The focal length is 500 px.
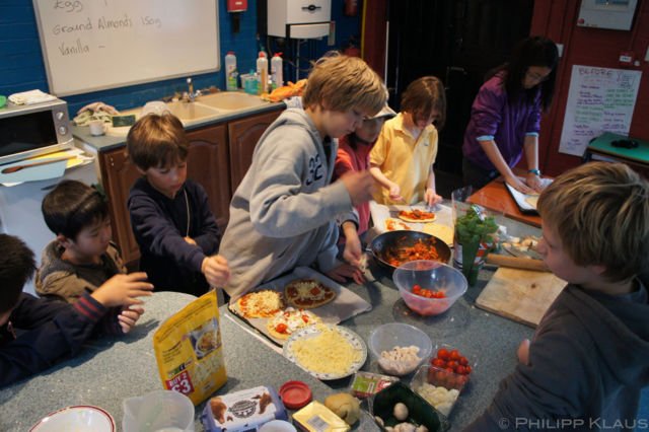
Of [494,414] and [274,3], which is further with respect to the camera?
[274,3]

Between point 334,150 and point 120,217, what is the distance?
5.98ft

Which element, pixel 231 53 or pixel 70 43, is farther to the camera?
pixel 231 53

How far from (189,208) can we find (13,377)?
0.84 meters

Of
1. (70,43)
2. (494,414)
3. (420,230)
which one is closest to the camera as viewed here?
(494,414)

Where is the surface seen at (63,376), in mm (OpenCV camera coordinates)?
(-556, 342, 1059)

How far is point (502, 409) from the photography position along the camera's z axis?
92cm

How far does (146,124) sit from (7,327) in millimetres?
796

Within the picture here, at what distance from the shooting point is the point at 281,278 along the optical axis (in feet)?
4.93

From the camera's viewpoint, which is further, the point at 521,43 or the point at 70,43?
the point at 70,43

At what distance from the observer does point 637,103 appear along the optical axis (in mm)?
3449

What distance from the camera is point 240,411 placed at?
0.92 m

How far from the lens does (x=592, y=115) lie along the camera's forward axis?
3662mm

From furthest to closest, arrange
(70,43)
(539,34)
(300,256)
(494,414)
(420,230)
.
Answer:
(539,34) → (70,43) → (420,230) → (300,256) → (494,414)

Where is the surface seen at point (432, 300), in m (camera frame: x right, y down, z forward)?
(0.29, 0.23, 1.35)

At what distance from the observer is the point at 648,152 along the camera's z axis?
3111mm

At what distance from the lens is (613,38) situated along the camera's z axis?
3432 millimetres

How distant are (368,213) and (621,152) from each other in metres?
2.03

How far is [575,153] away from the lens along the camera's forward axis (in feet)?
12.5

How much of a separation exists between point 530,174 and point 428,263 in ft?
3.80

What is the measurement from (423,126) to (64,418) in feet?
5.56

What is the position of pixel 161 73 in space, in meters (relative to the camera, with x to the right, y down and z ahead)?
(-1.11, -0.97, 3.39)

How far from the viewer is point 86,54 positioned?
296 centimetres
